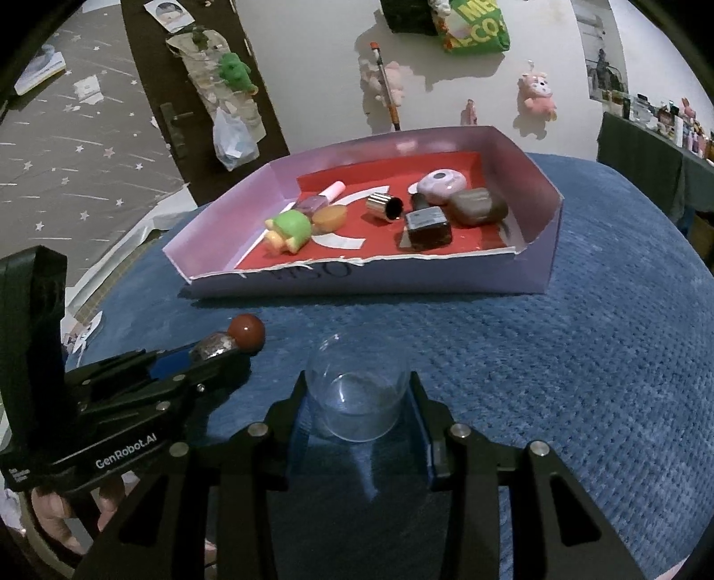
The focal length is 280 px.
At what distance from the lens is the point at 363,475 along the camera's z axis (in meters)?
0.110

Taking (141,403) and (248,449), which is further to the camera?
(141,403)

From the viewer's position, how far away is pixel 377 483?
0.347ft

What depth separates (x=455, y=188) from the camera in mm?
239

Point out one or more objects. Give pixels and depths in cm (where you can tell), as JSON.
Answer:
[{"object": "brown oval case", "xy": [477, 205], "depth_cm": 20.3}, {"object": "blue textured cloth", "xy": [579, 379], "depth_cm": 10.5}, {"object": "white wall", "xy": [312, 67]}, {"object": "clear plastic cup", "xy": [359, 397]}]

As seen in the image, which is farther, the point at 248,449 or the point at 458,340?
the point at 458,340

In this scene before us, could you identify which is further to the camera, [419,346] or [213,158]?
[213,158]

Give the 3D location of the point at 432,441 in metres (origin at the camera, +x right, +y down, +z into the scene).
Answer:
(0.022, 0.039, 0.074)

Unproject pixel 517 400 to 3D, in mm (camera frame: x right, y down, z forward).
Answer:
(78, 45, 112)

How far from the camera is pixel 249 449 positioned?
2.67 inches

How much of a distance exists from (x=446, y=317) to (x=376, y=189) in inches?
8.85

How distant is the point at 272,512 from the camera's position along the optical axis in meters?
0.104

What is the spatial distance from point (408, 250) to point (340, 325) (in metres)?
0.087

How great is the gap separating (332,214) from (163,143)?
0.886m

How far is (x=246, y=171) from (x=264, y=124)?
0.354 meters

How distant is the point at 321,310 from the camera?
0.195 m

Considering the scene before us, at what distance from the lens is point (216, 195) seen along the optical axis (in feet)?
3.167

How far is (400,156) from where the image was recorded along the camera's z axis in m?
0.302
